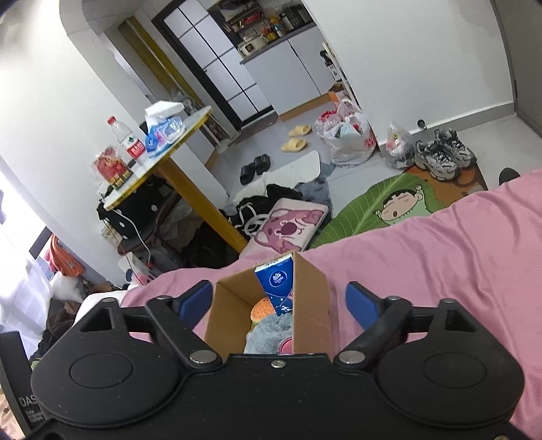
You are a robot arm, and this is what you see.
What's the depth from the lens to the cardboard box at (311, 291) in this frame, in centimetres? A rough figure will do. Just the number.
30
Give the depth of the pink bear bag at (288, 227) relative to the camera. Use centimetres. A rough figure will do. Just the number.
110
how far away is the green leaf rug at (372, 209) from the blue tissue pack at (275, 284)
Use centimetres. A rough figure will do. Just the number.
83
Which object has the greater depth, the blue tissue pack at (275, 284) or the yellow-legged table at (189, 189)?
yellow-legged table
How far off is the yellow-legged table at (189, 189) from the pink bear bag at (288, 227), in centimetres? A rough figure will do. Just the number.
45
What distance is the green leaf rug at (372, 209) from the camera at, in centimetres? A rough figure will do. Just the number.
103
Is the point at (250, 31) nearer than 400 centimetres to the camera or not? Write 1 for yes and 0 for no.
1
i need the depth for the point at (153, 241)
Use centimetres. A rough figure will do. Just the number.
122
